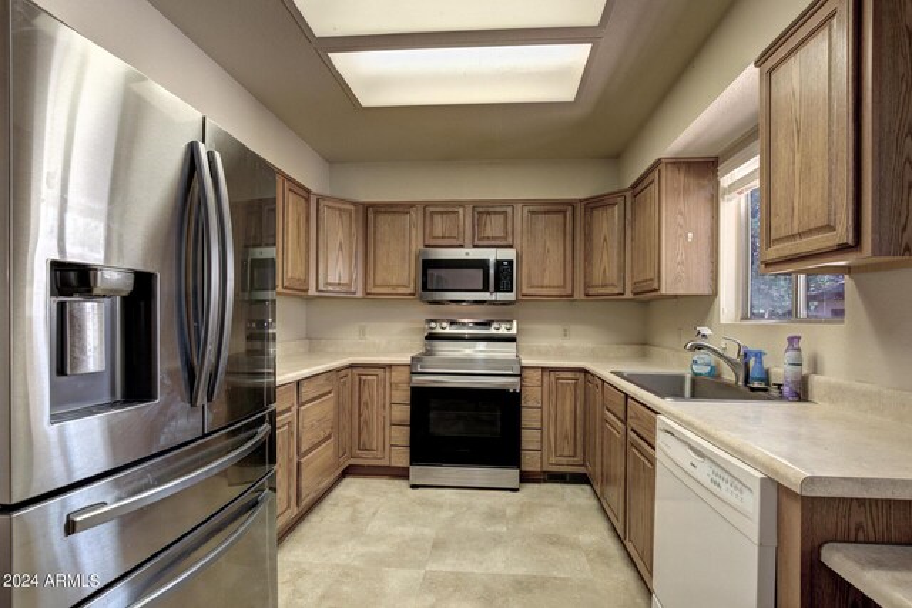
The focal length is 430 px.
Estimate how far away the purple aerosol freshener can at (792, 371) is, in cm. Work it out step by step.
Opposite edges: (794, 335), (791, 400)
Real size ≈ 25.0 cm
Size in the image = √((794 - 791)² + (400 - 335)²) = 65 px
Distance from the camera = focal length · real size / size in the image = 430 · 25.0 / 65 = 165.4 cm
